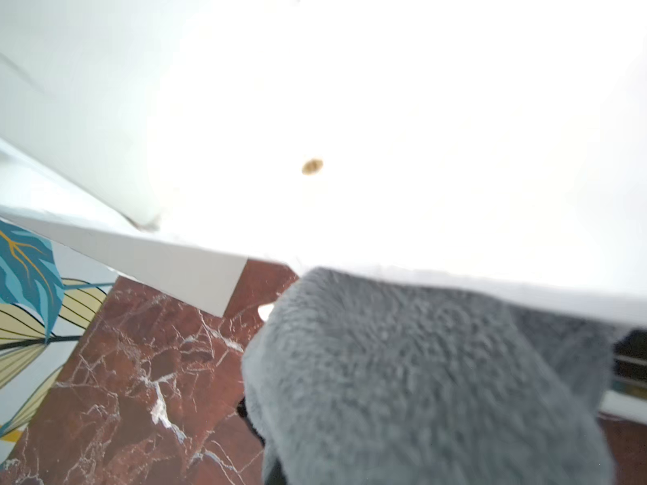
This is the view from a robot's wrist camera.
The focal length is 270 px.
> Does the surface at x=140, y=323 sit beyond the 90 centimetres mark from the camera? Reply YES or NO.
NO
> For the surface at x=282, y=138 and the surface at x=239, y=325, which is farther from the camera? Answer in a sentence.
The more distant is the surface at x=239, y=325.
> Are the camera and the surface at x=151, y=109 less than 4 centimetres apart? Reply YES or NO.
NO
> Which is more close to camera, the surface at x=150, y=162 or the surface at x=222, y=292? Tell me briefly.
Closer: the surface at x=150, y=162
